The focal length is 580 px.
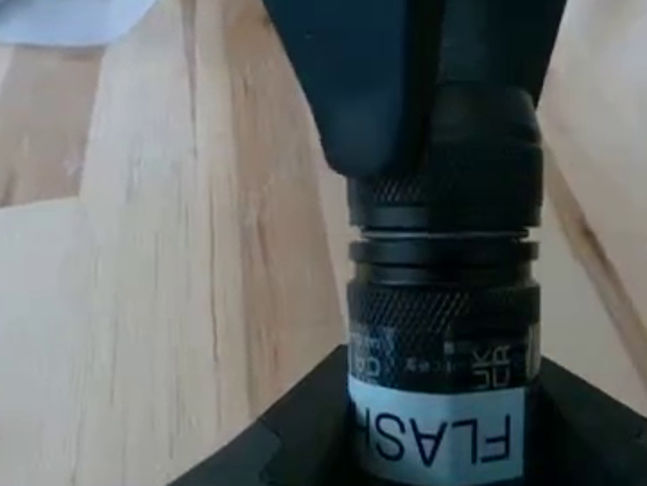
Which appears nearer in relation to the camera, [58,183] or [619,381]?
[619,381]

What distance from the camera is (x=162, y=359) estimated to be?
0.572ft

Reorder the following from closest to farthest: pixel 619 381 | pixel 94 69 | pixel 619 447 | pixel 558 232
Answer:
1. pixel 619 447
2. pixel 619 381
3. pixel 558 232
4. pixel 94 69

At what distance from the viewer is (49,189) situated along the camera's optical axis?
0.750ft

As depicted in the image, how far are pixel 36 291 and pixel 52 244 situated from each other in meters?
0.020

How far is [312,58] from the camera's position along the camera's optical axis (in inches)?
2.77

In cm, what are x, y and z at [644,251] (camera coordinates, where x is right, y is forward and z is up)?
(10.5, 18.1, -0.3)

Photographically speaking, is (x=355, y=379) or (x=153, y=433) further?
(x=153, y=433)

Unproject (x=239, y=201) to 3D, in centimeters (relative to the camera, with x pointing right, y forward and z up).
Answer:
(-3.0, 21.4, 1.5)

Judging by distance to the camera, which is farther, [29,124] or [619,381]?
[29,124]

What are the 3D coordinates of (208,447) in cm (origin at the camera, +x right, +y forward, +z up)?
(-3.0, 15.5, -5.4)

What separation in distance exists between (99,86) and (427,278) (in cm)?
23.8

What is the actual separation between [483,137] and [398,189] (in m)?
0.012

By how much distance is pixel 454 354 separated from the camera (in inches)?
2.82

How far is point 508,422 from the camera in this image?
7.3 centimetres

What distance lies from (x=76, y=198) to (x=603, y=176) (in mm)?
194

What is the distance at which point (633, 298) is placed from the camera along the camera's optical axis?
17.0cm

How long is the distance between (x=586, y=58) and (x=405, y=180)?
8.62 inches

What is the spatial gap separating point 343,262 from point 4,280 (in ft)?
0.370

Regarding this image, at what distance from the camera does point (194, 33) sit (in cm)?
29.3

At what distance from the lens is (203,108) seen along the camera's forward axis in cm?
25.2

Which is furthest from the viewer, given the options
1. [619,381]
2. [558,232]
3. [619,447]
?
[558,232]

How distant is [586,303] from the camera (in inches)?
6.73
